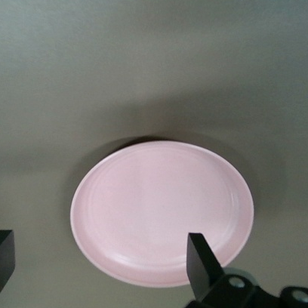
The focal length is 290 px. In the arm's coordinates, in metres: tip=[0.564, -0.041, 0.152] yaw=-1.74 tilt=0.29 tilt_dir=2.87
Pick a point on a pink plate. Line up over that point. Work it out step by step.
Pink plate: at (162, 211)
Where the gripper would land: (114, 142)
Offset right in the picture: about 0.054 m
Offset up in the picture: about -0.089 m
Picture right, in the arm's axes = (cos(yaw), sin(yaw)) = (cos(-1.74), sin(-1.74)) = (-0.168, -0.986)
Picture up, in the arm's axes = (-sin(yaw), cos(yaw)) = (0.986, -0.168)
Move = offset right * picture right + offset up * picture up = 0.054 * (-0.168, -0.986) + (-0.089) * (0.986, -0.168) = (-0.097, -0.038) m
Goal = tip + move = (0.564, -0.041) + (-0.097, -0.038) = (0.467, -0.079) m
Distance to move = sqrt((-0.097)^2 + (-0.038)^2) = 0.104 m
Lined up to begin with (within 0.02 m)? 0.104 >= 0.02, so no
